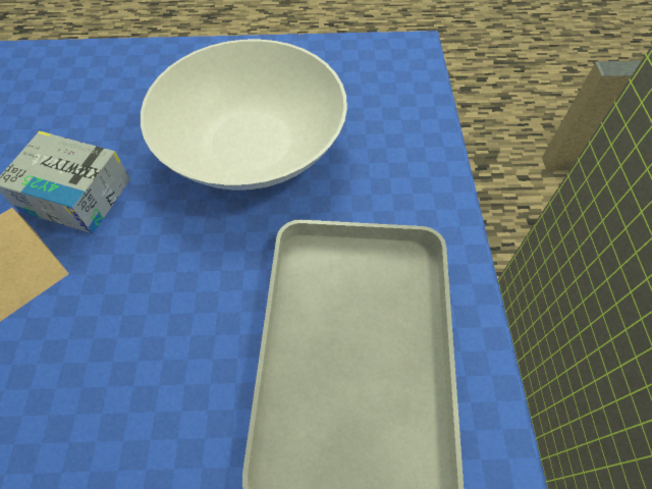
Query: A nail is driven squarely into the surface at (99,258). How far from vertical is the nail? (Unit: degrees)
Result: 0 deg
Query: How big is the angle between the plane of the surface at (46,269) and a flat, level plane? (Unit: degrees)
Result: 26 deg
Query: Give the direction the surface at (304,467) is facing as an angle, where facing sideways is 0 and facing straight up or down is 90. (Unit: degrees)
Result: 90 deg
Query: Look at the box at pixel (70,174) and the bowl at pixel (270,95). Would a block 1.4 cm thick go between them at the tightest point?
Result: Yes
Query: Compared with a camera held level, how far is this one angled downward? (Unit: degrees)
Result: 59 deg
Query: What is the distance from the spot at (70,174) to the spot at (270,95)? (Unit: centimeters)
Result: 21.4 cm
